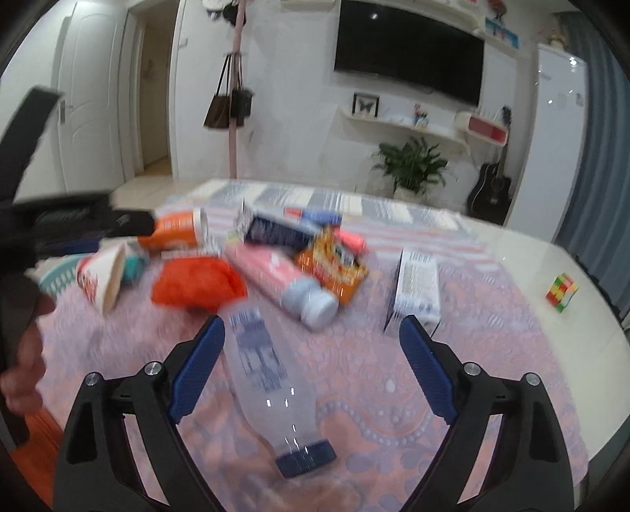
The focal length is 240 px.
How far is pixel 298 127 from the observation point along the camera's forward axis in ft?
5.224

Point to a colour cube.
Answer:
(561,292)

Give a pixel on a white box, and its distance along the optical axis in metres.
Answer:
[417,284], 0.277 metres

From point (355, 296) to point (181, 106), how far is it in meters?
2.108

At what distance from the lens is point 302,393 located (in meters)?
0.153

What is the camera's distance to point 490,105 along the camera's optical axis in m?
1.260

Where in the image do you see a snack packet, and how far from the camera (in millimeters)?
(335, 268), 294 millimeters

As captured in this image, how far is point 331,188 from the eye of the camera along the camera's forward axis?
1833 millimetres

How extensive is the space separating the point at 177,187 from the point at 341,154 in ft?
4.514

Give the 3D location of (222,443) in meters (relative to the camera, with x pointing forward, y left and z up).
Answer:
(0.139, 0.073, -0.148)

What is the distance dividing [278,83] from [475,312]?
1800 millimetres

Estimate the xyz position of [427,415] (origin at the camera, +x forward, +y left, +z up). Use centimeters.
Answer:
(17.2, -10.4, -14.8)

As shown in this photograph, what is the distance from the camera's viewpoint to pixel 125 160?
1.873 metres

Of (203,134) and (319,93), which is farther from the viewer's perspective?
(203,134)

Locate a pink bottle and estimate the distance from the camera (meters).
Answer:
(280, 276), 0.261 meters

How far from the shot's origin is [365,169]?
1.722 meters

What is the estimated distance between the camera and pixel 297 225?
301 millimetres

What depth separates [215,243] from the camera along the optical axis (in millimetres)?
379

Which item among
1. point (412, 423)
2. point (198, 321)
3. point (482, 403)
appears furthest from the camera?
point (198, 321)

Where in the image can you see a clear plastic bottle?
(268,378)

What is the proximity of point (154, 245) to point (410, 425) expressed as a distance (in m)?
0.384

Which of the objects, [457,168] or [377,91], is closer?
[377,91]
